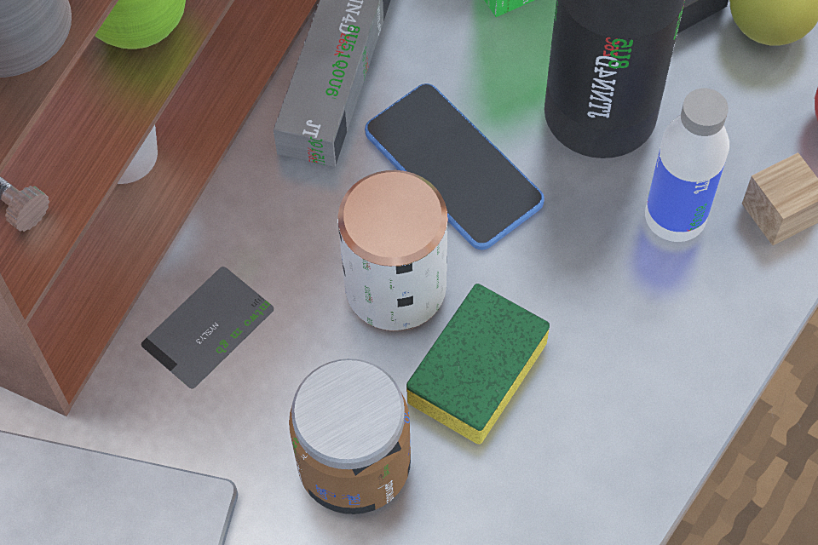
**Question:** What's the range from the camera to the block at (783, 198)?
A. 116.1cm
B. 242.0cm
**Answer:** A. 116.1cm

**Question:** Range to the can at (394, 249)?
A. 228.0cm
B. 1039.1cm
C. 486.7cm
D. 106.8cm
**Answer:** D. 106.8cm

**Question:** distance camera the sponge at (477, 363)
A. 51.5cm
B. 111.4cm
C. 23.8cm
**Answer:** B. 111.4cm

